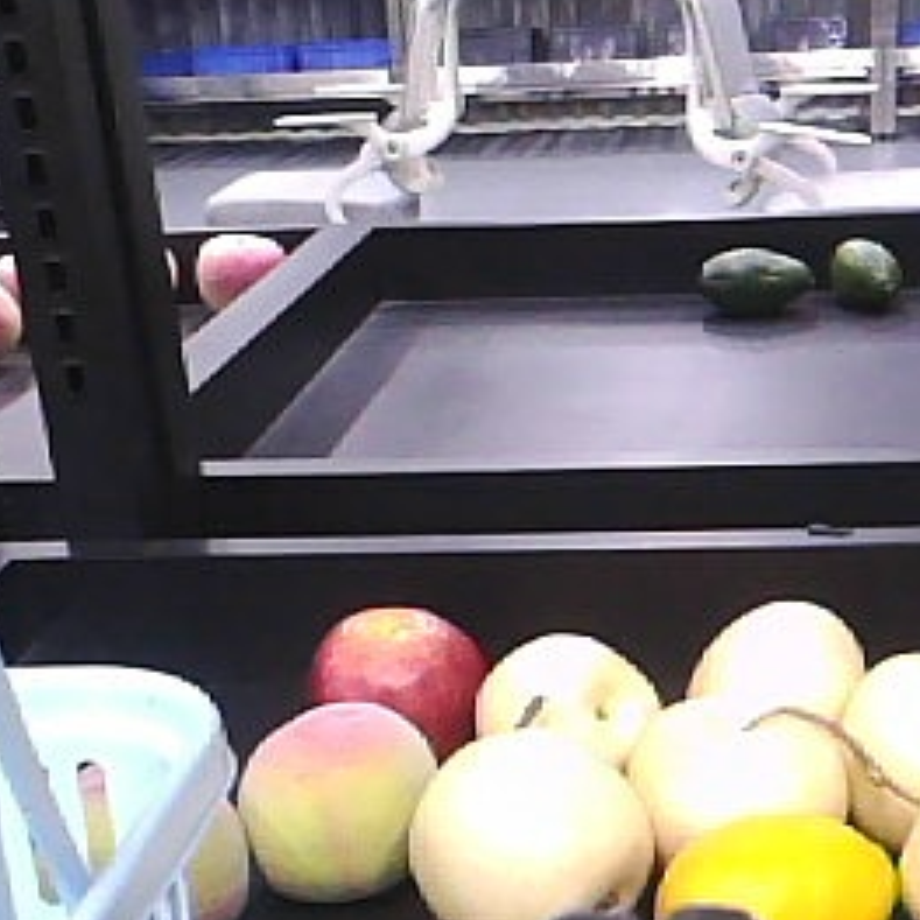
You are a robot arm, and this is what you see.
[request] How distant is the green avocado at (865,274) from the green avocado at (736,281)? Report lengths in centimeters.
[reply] 11.2
